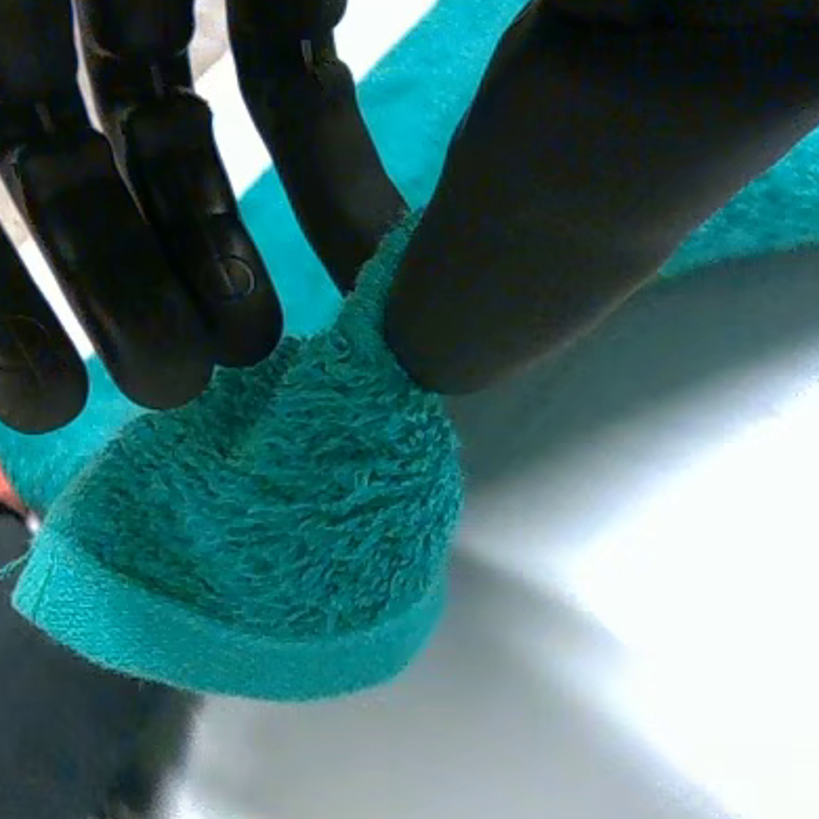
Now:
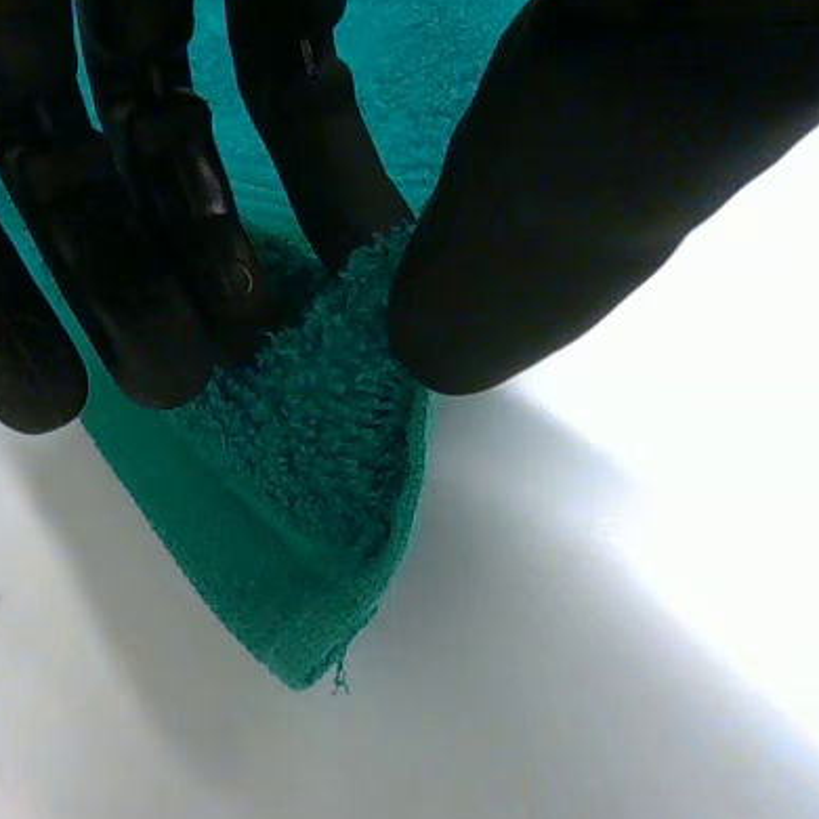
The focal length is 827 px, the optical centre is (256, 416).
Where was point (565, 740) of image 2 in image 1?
out of view
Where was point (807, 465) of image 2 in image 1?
out of view
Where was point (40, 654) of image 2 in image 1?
out of view
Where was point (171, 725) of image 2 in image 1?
out of view
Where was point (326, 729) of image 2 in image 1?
out of view
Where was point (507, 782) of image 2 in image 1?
out of view
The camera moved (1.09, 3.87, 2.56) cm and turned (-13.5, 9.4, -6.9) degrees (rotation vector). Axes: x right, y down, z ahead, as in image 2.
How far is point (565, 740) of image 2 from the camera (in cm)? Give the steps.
In image 1: out of view, so can't triangulate
Depth by eye ≈ 12.1 cm
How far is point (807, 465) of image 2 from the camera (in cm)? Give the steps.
In image 1: out of view, so can't triangulate
Depth by eye ≈ 13.2 cm
